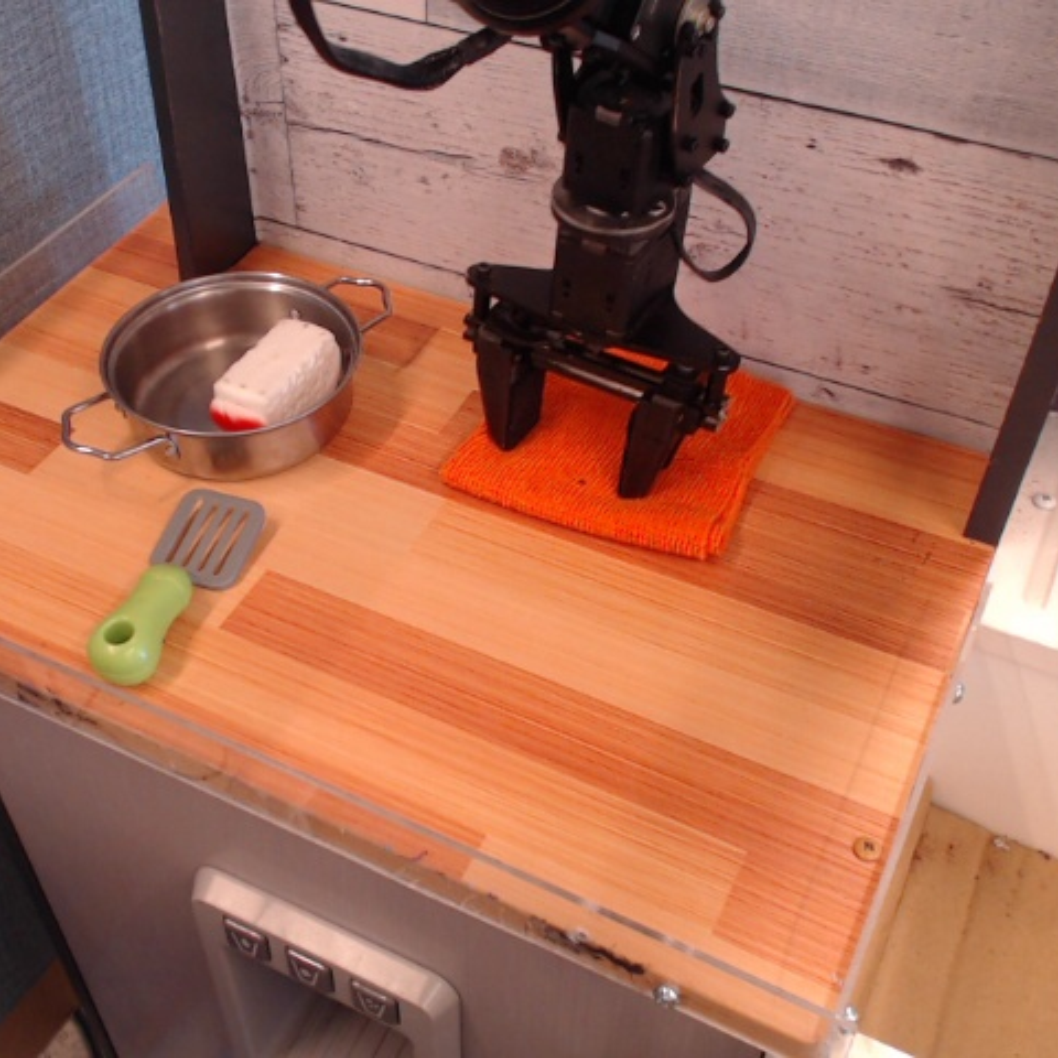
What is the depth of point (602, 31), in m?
0.35
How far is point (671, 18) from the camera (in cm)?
36.3
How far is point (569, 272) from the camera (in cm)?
44.5
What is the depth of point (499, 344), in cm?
47.8
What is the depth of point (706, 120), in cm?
41.0
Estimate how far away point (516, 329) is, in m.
0.48
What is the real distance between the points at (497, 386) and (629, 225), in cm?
9.1
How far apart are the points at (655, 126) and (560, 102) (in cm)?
3.3
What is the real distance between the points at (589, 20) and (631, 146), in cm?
8.8
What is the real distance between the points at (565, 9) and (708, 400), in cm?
17.2
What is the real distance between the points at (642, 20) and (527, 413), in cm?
18.7
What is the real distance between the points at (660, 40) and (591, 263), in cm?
8.8
